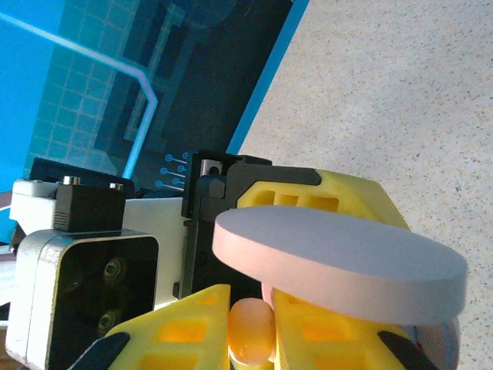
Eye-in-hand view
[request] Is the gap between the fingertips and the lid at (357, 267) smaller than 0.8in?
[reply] No.
